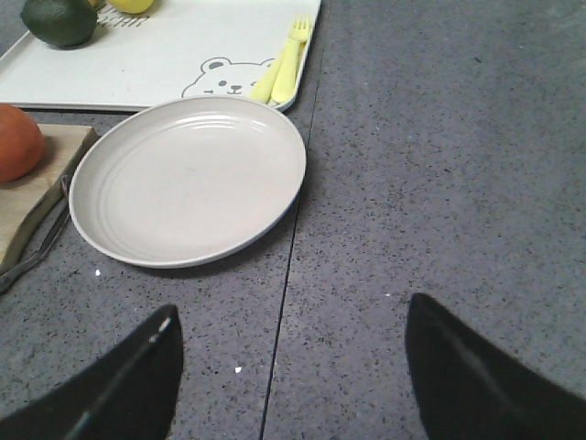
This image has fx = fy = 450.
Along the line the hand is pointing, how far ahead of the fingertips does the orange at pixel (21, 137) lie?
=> The orange at pixel (21, 137): 11.1 inches.
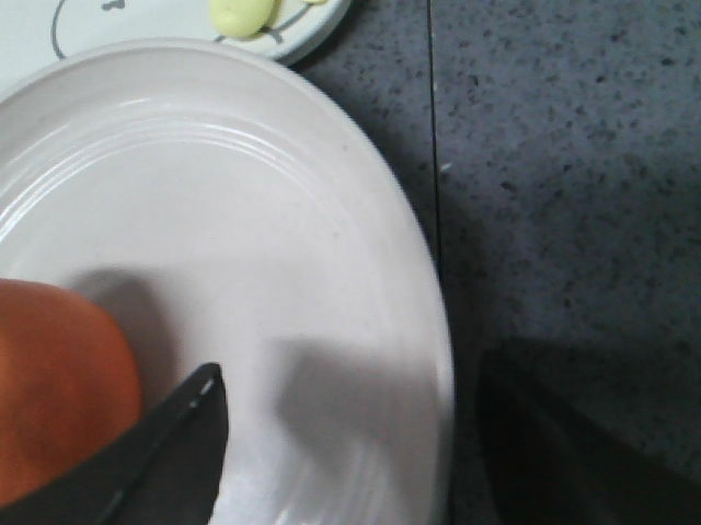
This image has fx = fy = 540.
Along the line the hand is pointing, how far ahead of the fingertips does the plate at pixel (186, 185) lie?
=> The plate at pixel (186, 185): 2.7 inches.
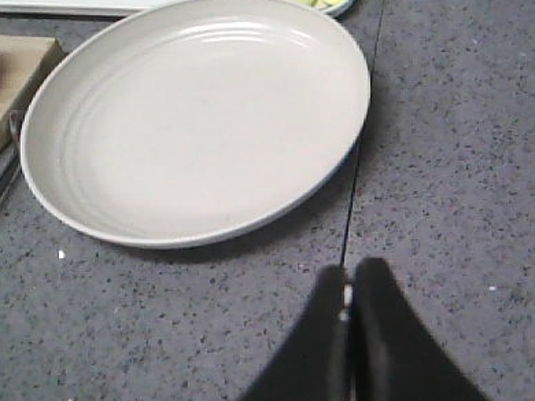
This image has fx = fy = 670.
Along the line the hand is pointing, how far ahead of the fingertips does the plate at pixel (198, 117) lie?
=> The plate at pixel (198, 117): 11.4 inches.
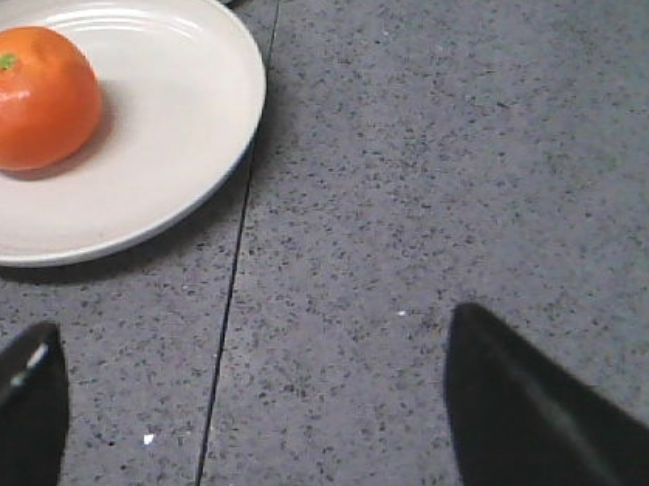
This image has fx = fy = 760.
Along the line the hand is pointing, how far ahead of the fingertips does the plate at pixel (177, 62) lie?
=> The plate at pixel (177, 62): 12.5 inches.
